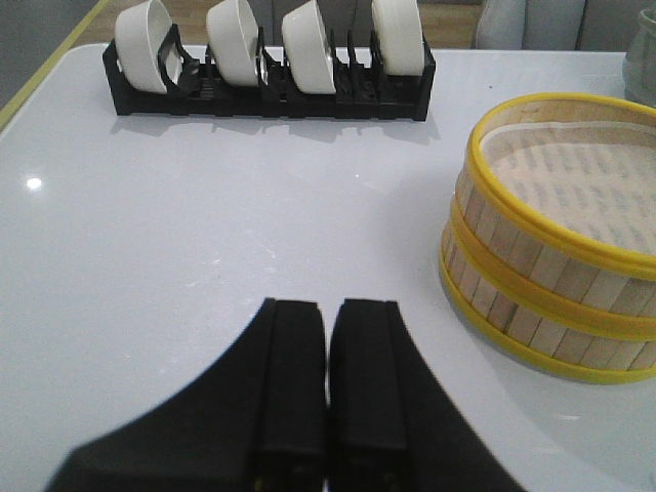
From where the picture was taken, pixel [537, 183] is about 41.7 cm away.
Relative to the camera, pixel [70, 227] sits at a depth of 49.3 cm.
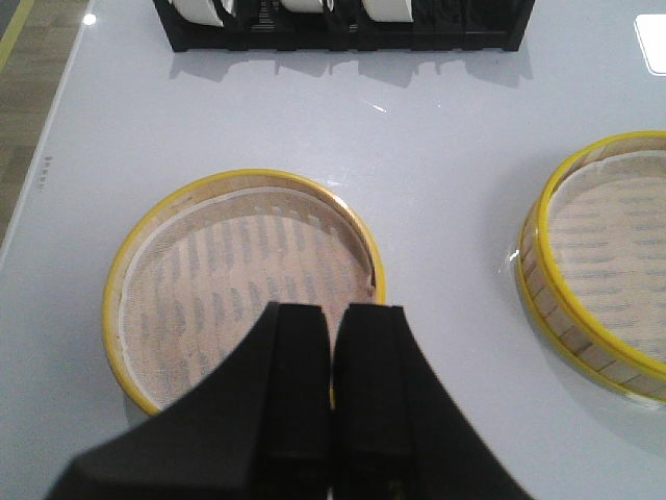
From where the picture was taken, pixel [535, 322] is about 43.3 cm away.
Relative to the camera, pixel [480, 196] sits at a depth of 50.0 cm.
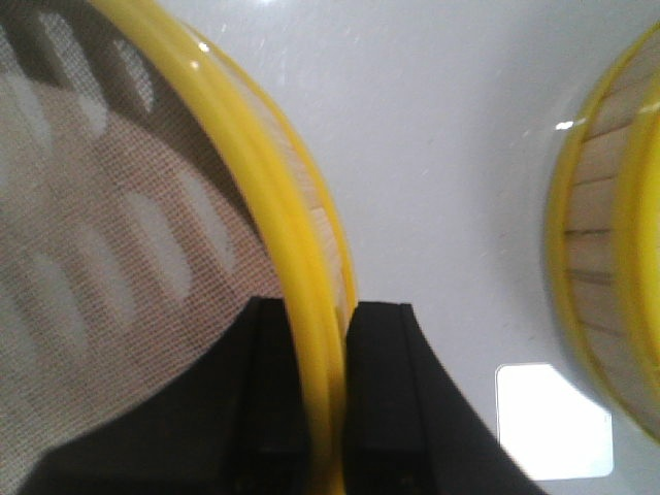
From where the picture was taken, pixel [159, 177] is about 15.4 cm away.
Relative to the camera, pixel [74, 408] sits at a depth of 16.1 cm.
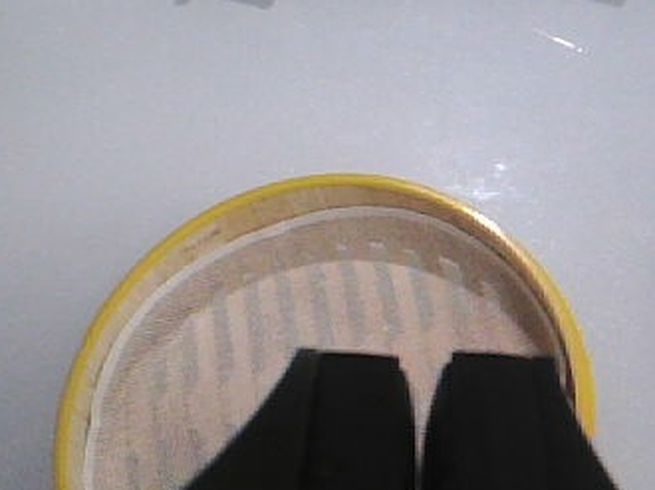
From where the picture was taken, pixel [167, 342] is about 46.8 cm away.
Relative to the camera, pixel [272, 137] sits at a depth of 55.2 cm.
